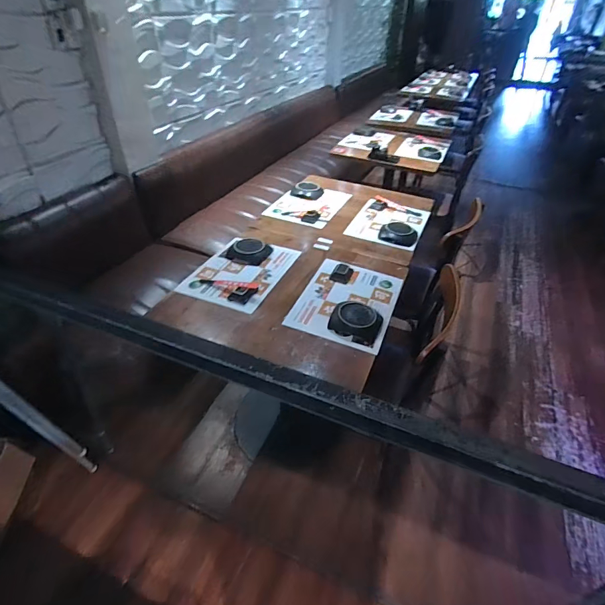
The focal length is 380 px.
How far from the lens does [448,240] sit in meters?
1.39

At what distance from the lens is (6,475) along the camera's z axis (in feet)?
4.26

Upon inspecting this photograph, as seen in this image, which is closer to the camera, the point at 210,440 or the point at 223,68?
the point at 210,440

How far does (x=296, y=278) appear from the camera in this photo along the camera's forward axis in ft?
4.31

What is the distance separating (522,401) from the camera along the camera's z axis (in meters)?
1.80

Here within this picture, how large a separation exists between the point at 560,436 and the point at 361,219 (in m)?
1.30

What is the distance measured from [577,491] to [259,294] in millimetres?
922

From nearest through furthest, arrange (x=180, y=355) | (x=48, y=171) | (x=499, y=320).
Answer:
(x=180, y=355) → (x=48, y=171) → (x=499, y=320)

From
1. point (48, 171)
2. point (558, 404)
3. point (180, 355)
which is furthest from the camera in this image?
point (558, 404)

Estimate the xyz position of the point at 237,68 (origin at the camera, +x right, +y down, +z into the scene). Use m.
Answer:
(-0.436, -1.559, 2.510)

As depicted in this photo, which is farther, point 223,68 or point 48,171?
point 223,68

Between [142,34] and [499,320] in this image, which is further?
[499,320]

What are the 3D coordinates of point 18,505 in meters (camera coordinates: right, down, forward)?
(-0.974, 0.697, 1.290)

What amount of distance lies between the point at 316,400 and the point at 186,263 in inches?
48.94

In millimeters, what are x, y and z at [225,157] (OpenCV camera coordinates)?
(-510, -965, 2506)

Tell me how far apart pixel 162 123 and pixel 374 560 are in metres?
2.24

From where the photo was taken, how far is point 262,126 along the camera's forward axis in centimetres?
269.8

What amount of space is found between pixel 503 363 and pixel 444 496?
0.80 meters

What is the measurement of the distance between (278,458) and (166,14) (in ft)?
7.12

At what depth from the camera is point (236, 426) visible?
1.67m

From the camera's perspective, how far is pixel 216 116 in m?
2.43

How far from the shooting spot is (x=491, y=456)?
65.1 centimetres

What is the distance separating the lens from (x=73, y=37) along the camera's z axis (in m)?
1.50
